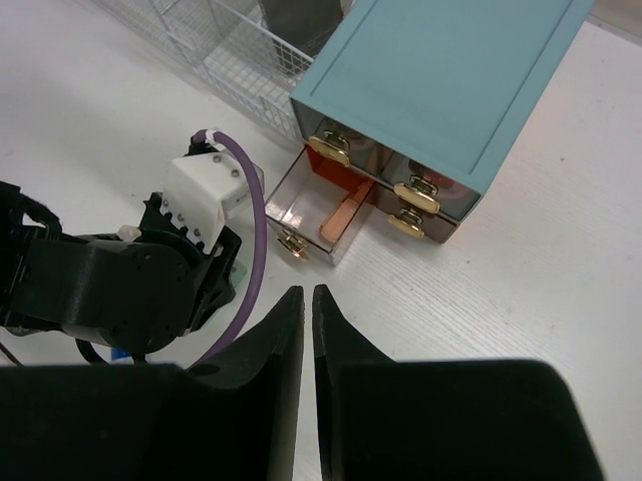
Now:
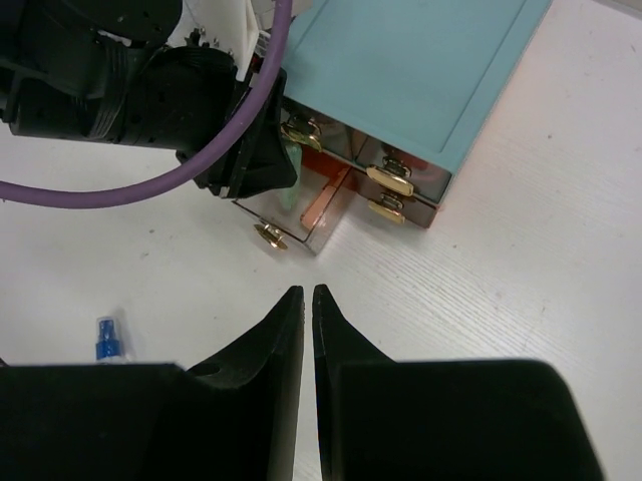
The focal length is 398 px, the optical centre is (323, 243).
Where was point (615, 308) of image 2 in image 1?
[621, 328]
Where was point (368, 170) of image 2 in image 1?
[396, 187]
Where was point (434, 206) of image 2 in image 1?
[455, 224]
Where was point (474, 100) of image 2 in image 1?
[502, 125]
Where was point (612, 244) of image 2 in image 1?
[620, 266]
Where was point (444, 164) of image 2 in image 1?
[473, 185]
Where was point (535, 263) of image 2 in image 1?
[545, 281]
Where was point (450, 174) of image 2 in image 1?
[479, 195]
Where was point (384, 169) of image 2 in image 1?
[412, 187]
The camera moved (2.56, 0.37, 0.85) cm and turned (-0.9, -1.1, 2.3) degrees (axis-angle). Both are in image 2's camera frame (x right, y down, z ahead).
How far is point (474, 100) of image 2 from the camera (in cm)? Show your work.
Same point in image 1: (502, 125)
Lens distortion: small
With the camera's turn undone = (502, 125) rotated by (0.9, 1.1, -2.3) degrees = (507, 110)
Parallax in x = 507 - 474 = 33 px
Pixels from centre = 507 - 323 = 184 px
Depth = (focal length · move right - pixels from centre · move ahead) / parallax = (398 · 2.56 - 184 · 0.85) / 33 = (1018.88 - 156.4) / 33 = 862.48 / 33 = 26.1 cm
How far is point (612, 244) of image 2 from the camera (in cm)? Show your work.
Same point in image 1: (620, 266)
Lens distortion: small
With the camera's turn undone = (620, 266) rotated by (0.9, 1.1, -2.3) degrees = (632, 248)
Parallax in x = 632 - 612 = 20 px
Pixels from centre = 632 - 323 = 309 px
Depth = (focal length · move right - pixels from centre · move ahead) / parallax = (398 · 2.56 - 309 · 0.85) / 20 = (1018.88 - 262.65) / 20 = 756.23 / 20 = 37.8 cm
